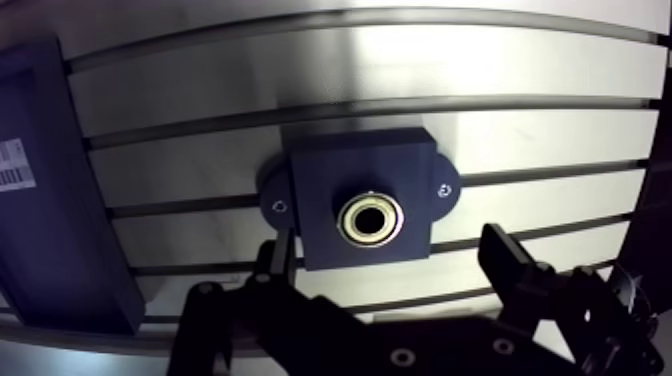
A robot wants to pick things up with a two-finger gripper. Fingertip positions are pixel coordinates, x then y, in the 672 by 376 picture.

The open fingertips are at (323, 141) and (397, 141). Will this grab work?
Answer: No

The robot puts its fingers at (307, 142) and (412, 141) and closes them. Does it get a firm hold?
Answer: No

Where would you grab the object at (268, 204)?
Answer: [[308, 260], [320, 124]]

